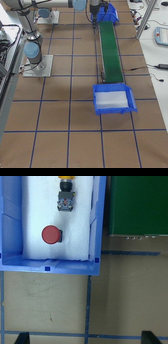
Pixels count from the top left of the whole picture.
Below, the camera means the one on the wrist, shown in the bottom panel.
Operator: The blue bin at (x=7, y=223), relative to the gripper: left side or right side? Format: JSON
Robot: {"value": "left"}
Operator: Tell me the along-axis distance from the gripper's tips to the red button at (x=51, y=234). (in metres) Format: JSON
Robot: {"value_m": 0.225}
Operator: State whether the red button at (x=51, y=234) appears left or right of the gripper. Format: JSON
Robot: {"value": "left"}
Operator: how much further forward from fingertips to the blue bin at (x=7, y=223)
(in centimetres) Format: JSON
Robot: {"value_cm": 22.5}
